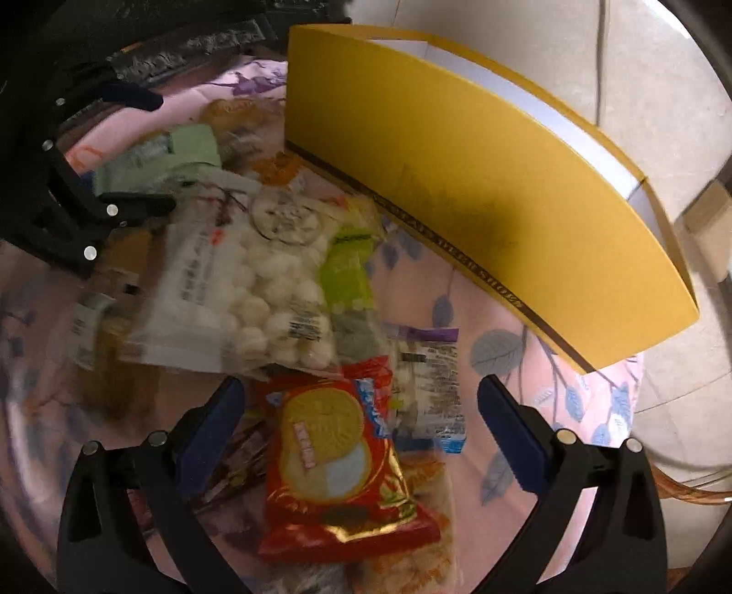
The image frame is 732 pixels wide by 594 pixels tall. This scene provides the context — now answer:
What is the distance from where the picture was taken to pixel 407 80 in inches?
4.50

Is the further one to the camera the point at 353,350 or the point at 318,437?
the point at 353,350

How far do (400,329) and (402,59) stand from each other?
0.150 meters

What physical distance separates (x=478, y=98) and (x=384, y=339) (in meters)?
0.129

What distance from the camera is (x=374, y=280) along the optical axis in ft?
0.551

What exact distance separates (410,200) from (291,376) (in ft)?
0.434

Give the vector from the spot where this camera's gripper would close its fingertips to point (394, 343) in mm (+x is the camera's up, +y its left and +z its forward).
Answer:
(14, -16, 18)

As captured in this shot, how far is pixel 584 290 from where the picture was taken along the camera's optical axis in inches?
5.08

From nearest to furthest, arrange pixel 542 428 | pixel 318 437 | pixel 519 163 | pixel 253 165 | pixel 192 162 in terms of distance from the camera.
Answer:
pixel 542 428
pixel 318 437
pixel 519 163
pixel 192 162
pixel 253 165

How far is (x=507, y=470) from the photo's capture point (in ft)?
0.420

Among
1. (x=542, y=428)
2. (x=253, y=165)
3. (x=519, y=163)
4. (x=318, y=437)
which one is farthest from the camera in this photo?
(x=253, y=165)

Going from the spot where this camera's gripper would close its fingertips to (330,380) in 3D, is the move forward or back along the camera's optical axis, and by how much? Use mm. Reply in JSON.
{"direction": "back", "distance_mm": 22}

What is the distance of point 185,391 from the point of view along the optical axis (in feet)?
0.382

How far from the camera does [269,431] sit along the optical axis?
0.117m

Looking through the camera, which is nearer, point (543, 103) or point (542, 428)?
point (542, 428)

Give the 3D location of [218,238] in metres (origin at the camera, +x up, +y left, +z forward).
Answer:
(0.027, 0.063, 0.110)

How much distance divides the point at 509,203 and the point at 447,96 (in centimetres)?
6.5

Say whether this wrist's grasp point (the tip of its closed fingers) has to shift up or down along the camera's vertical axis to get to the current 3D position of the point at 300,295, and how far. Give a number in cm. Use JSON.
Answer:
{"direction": "up", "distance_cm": 3.9}

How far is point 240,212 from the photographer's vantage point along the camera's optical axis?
0.120 metres

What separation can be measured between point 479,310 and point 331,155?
0.153m

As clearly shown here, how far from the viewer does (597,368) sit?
15.3 cm

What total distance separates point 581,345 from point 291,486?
197mm

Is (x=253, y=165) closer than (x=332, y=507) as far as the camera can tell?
No

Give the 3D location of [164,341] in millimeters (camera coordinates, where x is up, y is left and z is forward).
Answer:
(-16, 76, 88)

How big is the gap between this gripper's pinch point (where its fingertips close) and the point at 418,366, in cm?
3.4

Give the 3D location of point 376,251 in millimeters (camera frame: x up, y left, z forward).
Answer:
(32, -9, 179)

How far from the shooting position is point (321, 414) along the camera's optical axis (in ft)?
0.318
